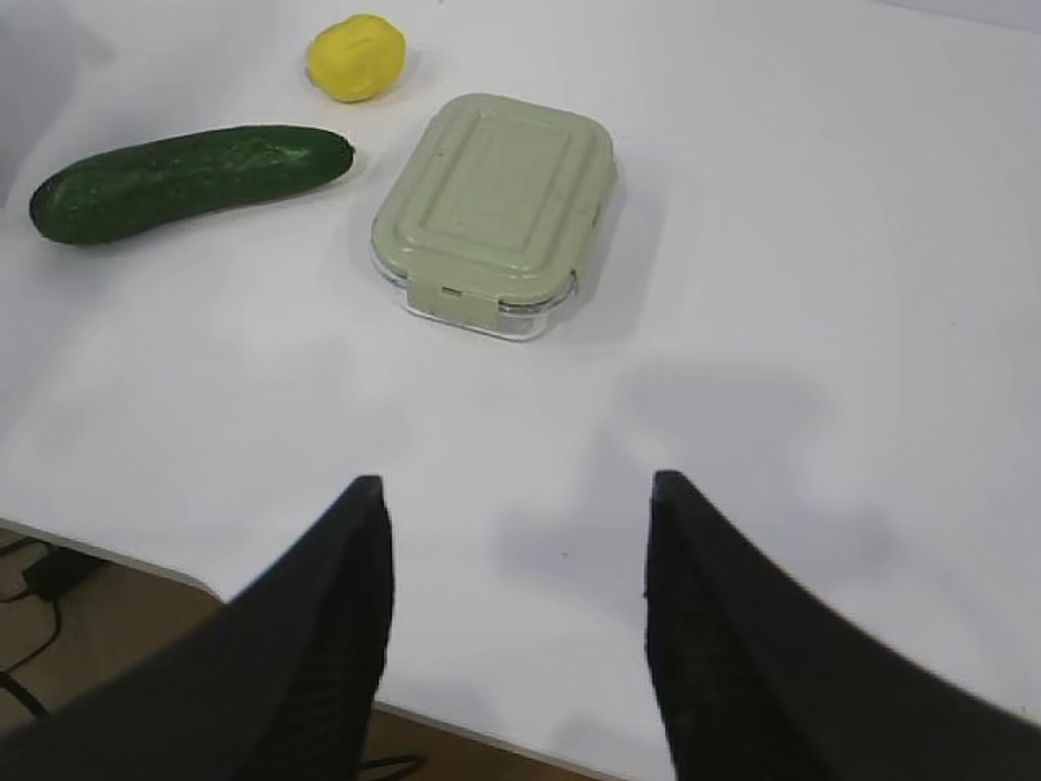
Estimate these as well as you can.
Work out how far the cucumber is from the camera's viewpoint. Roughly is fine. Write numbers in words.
forty-three centimetres
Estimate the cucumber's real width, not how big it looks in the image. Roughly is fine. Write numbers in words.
four centimetres
